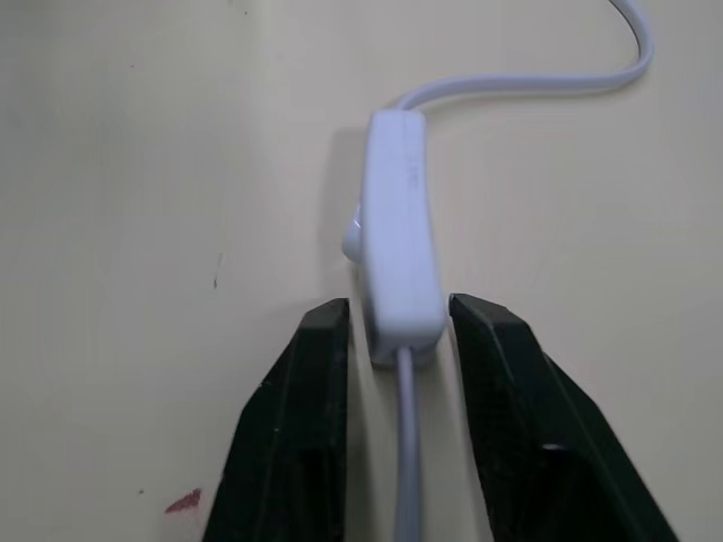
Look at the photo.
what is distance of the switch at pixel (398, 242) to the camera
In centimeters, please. 9.0
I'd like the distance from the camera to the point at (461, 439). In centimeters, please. 9.7
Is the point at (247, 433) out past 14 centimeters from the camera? no
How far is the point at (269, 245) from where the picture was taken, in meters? 0.119
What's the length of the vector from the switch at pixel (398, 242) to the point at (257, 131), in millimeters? 70
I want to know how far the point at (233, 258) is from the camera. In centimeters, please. 11.6
